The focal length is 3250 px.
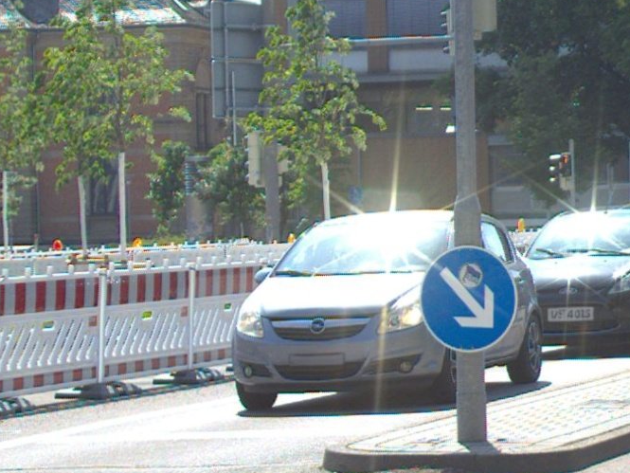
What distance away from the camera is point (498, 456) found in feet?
58.9

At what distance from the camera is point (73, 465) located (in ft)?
65.0

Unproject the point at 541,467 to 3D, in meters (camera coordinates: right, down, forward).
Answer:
(1.24, 1.26, 17.79)

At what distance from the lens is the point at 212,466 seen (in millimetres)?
19431

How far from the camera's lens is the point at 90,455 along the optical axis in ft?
67.4

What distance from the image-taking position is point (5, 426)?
78.5 ft

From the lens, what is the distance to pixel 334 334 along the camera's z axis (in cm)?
2389

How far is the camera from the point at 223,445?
20.9 metres

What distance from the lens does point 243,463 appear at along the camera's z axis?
1949cm

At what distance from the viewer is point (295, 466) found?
19209 millimetres

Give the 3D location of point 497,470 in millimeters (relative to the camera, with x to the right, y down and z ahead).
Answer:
(998, 1268, 17670)
